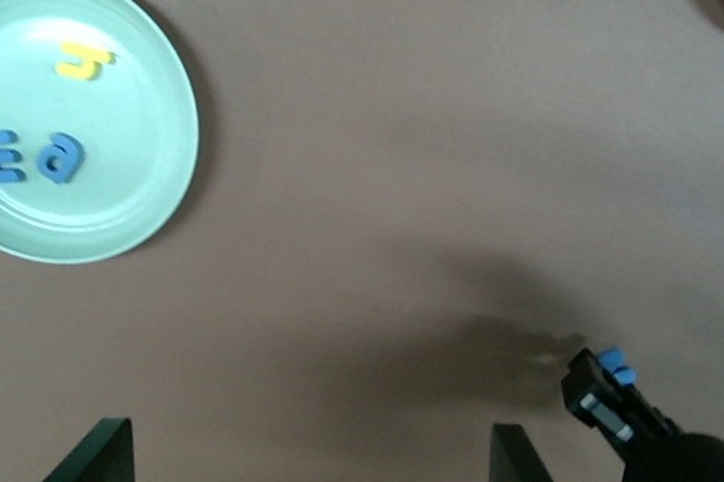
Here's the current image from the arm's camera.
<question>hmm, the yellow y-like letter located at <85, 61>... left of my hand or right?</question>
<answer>Pretty sure it's left.</answer>
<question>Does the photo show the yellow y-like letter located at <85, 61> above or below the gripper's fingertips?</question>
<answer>The yellow y-like letter located at <85, 61> appears above the gripper's fingertips in the photo.</answer>
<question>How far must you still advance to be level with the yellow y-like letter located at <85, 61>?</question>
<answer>Something like 10.1 inches.</answer>
